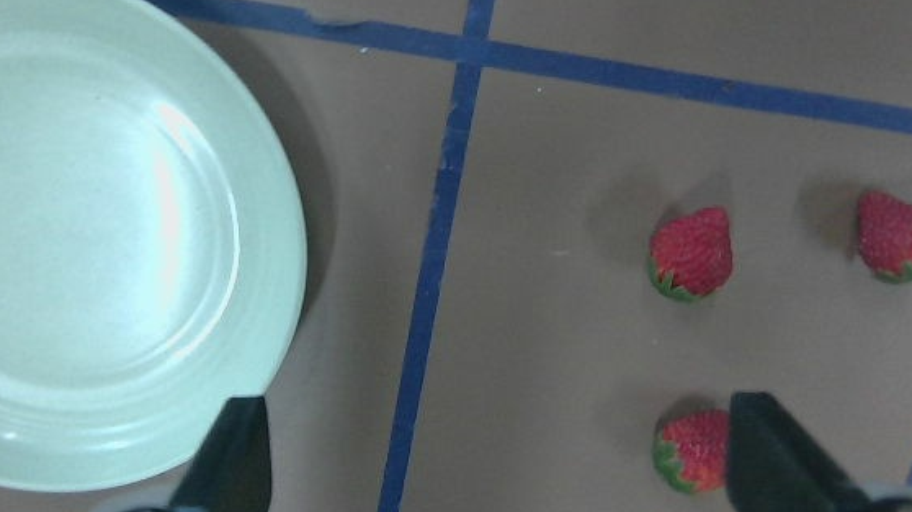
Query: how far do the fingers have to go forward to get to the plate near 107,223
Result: The plate near 107,223 is 13.5 cm ahead.
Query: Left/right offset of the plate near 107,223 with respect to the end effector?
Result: I'd say 14.2 cm to the left.
